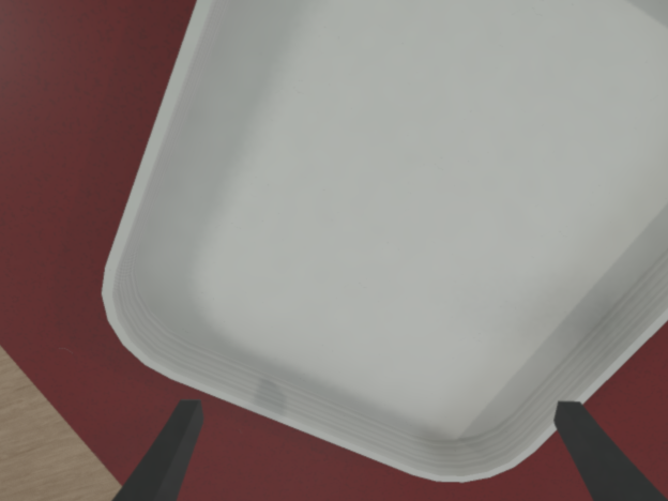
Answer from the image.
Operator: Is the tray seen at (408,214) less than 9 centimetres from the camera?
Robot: No.
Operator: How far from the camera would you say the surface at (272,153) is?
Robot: 19.6 centimetres.
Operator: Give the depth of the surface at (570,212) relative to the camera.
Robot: 20.4 centimetres.
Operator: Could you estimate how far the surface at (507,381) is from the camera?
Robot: 24.5 centimetres.
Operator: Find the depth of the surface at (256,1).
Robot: 17.2 centimetres.
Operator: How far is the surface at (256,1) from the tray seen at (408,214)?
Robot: 10.4 centimetres.
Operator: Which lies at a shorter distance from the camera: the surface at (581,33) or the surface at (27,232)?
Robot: The surface at (581,33).
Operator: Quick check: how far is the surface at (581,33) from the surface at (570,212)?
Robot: 7.2 centimetres.
